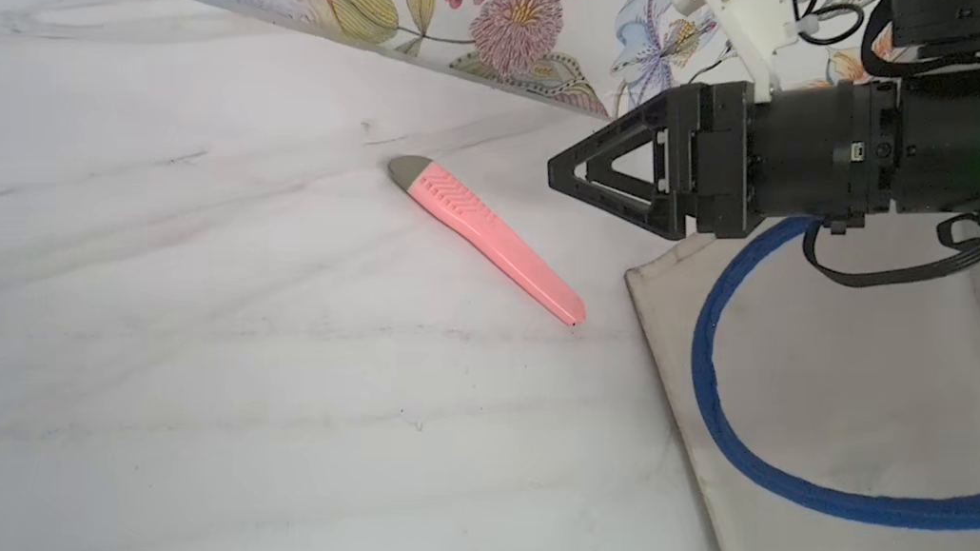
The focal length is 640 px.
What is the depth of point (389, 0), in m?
0.498
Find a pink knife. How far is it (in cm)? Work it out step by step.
Position in the image: (417, 171)
Edges: (397, 158), (584, 314)
Size in pixels = √((584 - 397)² + (314 - 158)²) = 244 px
True size ≈ 15.5 cm
Distance from the camera = focal length · true size / size in pixels = 640 · 15.5 / 244 = 40.7 cm
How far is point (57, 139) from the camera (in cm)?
30.4
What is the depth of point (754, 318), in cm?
40.8
